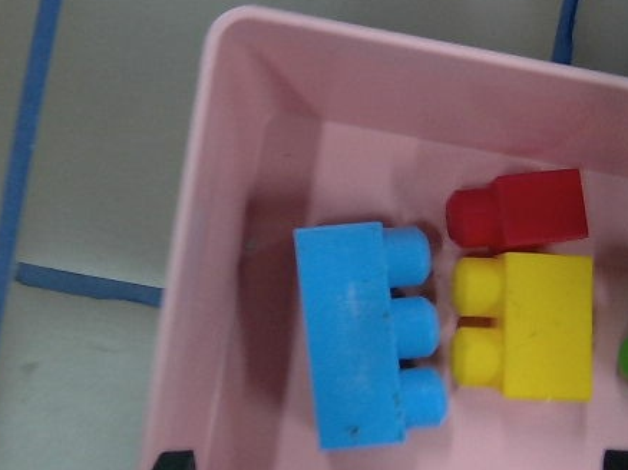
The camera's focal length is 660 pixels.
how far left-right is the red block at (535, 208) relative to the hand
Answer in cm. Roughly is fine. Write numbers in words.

right: seven centimetres

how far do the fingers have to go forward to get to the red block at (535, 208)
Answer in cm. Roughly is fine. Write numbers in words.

fourteen centimetres

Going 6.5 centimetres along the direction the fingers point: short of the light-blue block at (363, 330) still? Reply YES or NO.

YES

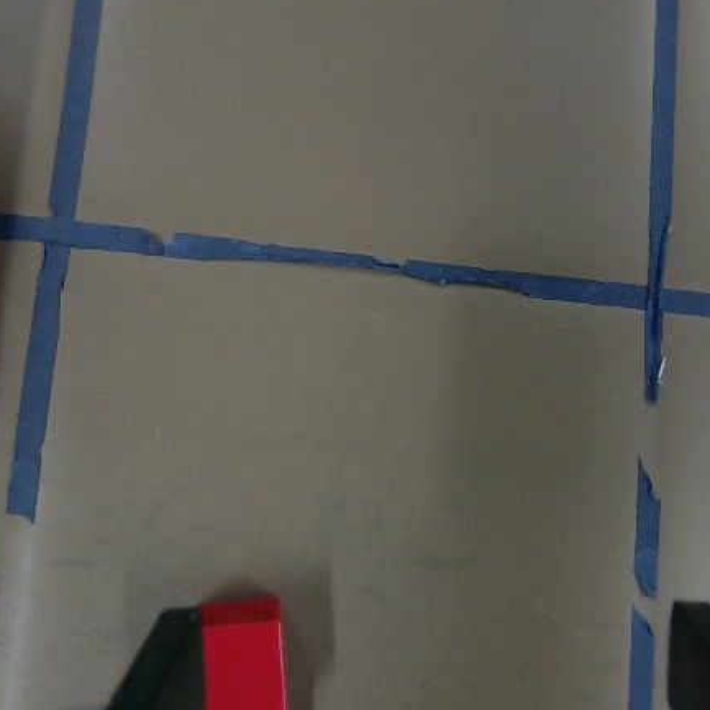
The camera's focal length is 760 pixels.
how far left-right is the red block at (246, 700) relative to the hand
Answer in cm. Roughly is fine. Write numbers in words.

left: five centimetres

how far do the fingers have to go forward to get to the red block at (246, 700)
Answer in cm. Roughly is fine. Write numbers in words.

eight centimetres

